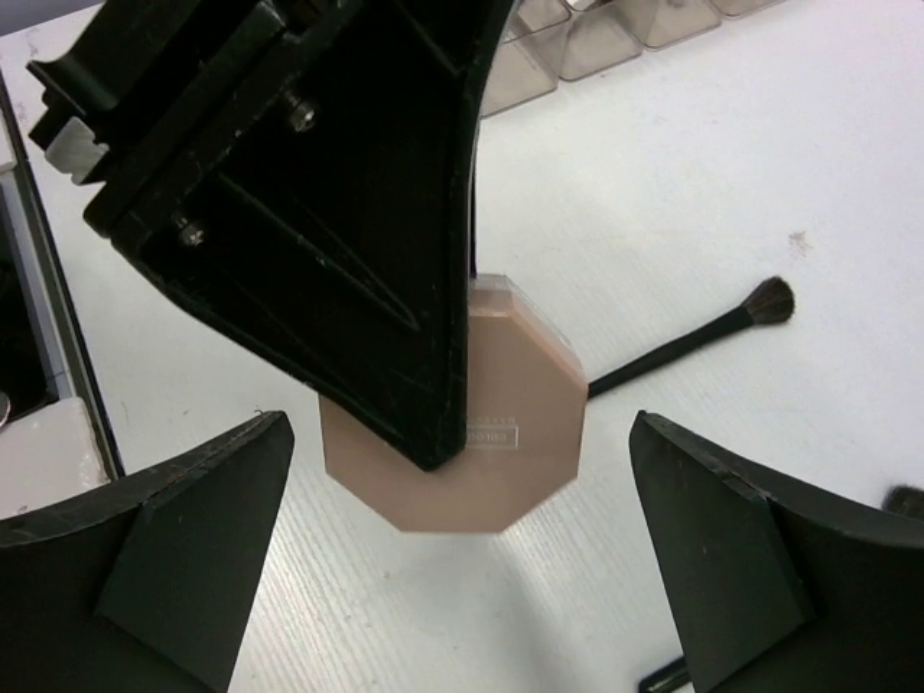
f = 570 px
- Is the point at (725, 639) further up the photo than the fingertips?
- no
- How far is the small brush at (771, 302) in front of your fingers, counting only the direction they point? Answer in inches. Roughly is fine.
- roughly 6 in
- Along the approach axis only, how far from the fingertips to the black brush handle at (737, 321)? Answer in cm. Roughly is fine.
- roughly 15 cm
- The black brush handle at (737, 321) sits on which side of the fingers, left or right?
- right
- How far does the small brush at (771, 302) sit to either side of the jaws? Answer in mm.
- 191 mm right
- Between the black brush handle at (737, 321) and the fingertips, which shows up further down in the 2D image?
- the fingertips
